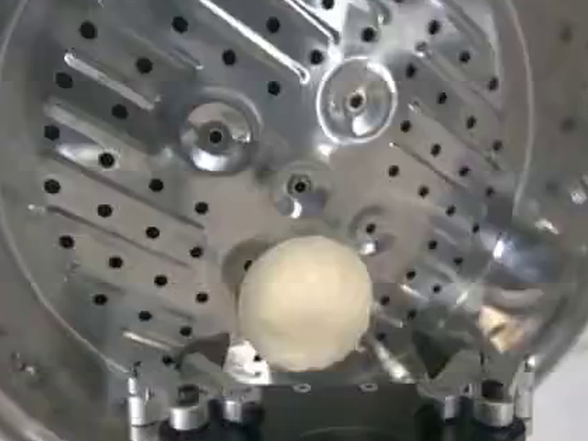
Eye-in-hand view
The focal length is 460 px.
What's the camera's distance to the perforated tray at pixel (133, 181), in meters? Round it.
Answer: I'd estimate 0.22 m.
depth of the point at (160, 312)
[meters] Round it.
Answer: 0.25 m.
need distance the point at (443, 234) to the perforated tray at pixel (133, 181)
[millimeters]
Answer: ~177 mm
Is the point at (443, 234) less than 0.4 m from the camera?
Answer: Yep
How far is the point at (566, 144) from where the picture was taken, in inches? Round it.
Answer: The camera is 9 in from the point at (566, 144).
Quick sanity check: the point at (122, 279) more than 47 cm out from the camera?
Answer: Nope
